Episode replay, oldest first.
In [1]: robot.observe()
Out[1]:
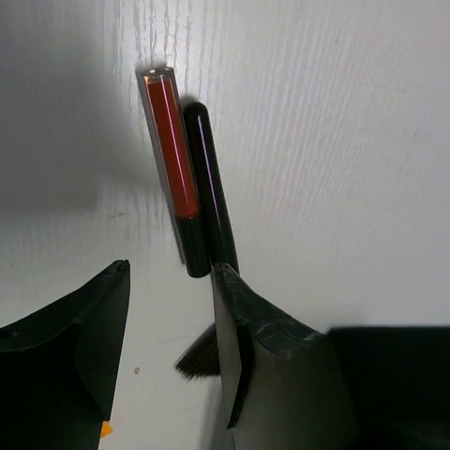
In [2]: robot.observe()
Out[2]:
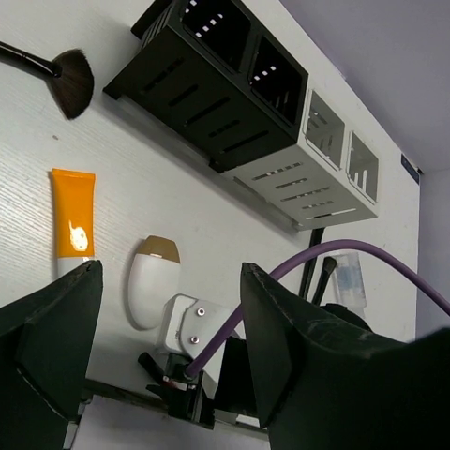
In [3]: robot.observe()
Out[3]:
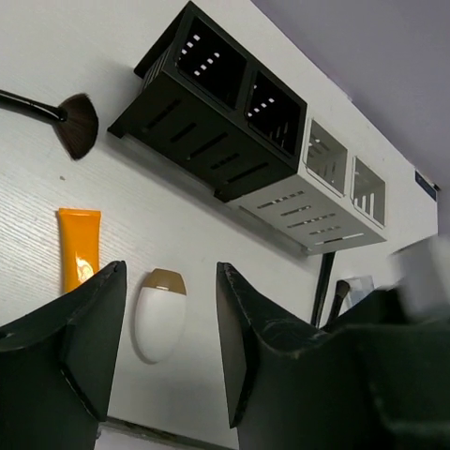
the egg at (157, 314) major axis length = 10 centimetres.
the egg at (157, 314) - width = 6 centimetres.
